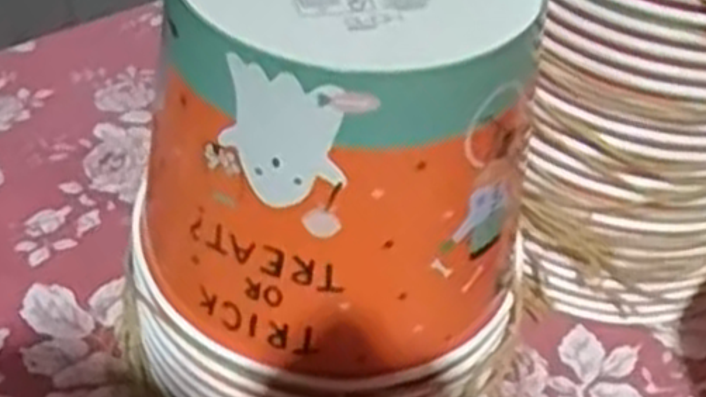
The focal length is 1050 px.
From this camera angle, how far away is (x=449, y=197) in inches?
14.28

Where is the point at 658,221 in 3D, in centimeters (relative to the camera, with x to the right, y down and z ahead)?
(13.2, 1.0, 47.7)

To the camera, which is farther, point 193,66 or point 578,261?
point 578,261

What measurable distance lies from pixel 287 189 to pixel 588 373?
0.705ft

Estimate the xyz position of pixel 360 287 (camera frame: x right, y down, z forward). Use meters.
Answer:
(0.002, 0.031, 0.375)

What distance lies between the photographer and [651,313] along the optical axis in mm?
521

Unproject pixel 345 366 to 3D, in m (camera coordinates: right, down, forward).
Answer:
(-0.003, 0.063, 0.399)

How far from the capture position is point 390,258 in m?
0.368

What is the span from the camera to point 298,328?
15.27 inches

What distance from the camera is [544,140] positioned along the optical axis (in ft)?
1.516

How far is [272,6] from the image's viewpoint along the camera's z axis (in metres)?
0.352

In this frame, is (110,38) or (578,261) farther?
(110,38)

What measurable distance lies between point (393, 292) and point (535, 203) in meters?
0.128

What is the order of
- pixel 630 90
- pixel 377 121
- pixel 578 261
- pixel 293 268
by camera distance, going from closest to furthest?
pixel 377 121, pixel 293 268, pixel 630 90, pixel 578 261

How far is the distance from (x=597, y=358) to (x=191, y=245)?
217 mm

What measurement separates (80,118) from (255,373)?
245 millimetres

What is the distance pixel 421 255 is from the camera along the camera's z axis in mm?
373

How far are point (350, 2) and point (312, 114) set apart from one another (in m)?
0.054

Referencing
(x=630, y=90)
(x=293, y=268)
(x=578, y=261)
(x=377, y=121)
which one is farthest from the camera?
(x=578, y=261)

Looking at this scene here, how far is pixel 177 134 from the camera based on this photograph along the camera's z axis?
373mm

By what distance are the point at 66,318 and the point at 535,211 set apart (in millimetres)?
223

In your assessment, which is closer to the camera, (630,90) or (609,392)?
(630,90)

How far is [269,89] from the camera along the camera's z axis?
330mm
